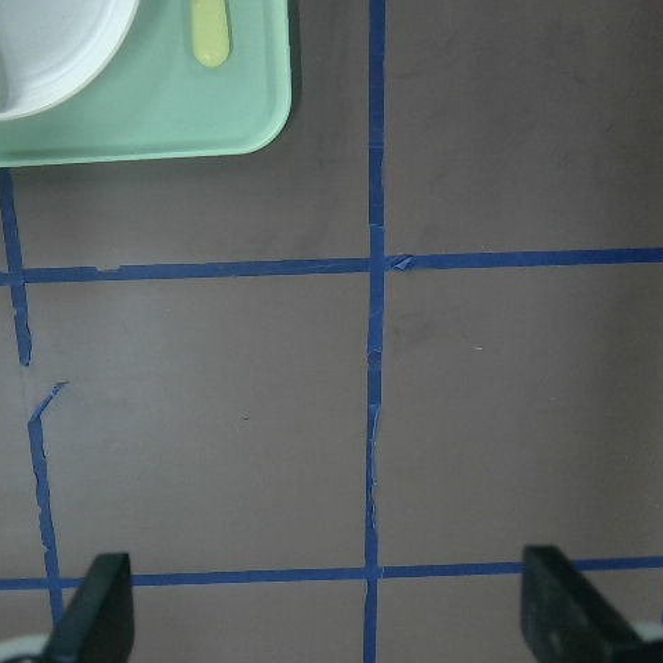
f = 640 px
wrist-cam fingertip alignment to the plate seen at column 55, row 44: left 5.9 in, up 8.3 in
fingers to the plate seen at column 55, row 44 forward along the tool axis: 10.0 in
